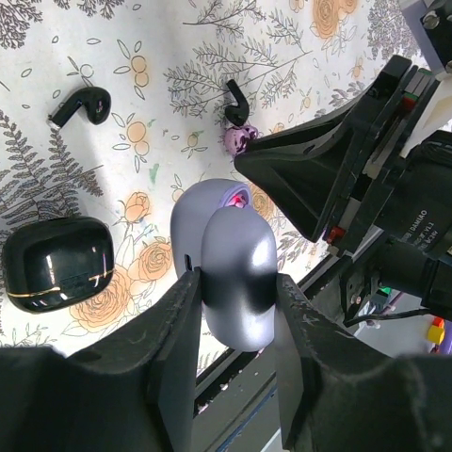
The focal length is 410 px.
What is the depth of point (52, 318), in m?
0.220
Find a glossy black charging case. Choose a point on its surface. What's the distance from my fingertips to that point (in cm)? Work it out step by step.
Where the fingertips would meet: at (236, 281), depth ~ 14.9 cm
Glossy black charging case: at (58, 250), depth ~ 18.9 cm
Ahead = object depth - fingertip depth = 18.9 - 14.9 = 4.0 cm
Right of the fingertips ~ -8.4 cm
Down from the fingertips ~ -0.9 cm
Total distance = sqrt(ahead**2 + right**2 + down**2) = sqrt(4.0**2 + (-8.4)**2 + (-0.9)**2) = 9.3 cm
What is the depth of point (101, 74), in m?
0.209
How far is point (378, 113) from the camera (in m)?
0.181
